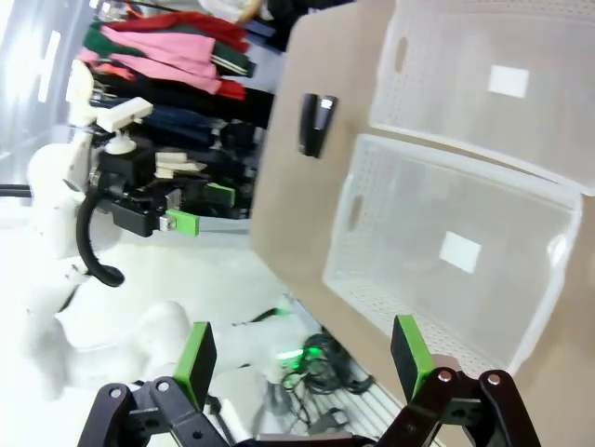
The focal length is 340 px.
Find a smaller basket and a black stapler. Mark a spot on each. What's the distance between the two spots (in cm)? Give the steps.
Smaller basket: at (390, 103), depth: about 40.1 cm
Black stapler: at (316, 124), depth: about 60.0 cm
Gap in the image plane: about 9.0 cm
Depth gap = 60.0 - 40.1 = 19.9 cm
Straight-line distance = sqrt(gap in the image plane^2 + depth gap^2) = sqrt(9.0^2 + 19.9^2) = 21.8 cm
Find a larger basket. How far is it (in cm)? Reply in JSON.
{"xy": [372, 280], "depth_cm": 48.8}
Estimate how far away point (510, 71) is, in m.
0.31
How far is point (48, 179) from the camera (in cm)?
34.7
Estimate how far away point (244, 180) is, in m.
3.20
